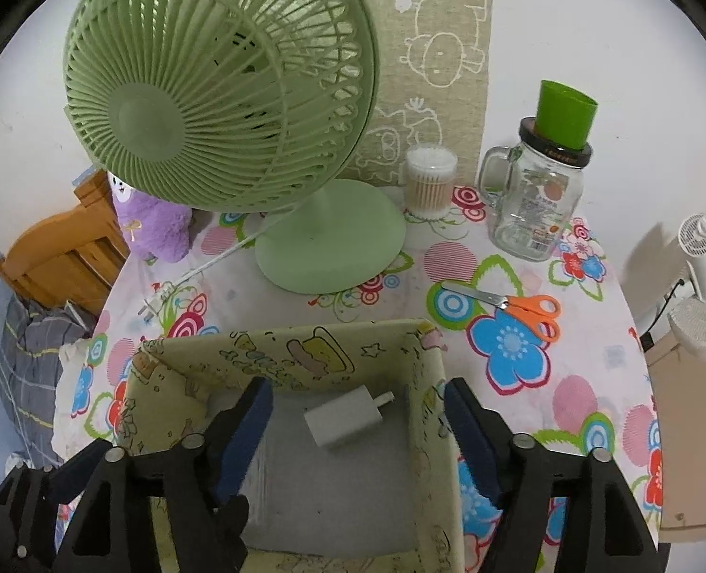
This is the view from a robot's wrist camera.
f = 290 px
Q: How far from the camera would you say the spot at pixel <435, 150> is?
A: Estimated at 0.293 metres.
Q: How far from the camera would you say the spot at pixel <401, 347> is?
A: Estimated at 0.162 metres.
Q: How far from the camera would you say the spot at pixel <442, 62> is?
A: Estimated at 0.242 metres.
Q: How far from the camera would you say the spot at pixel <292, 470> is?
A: Estimated at 0.185 metres.
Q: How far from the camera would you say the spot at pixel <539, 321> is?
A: Estimated at 0.238 metres.
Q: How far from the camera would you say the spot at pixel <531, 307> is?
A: Estimated at 0.247 metres.
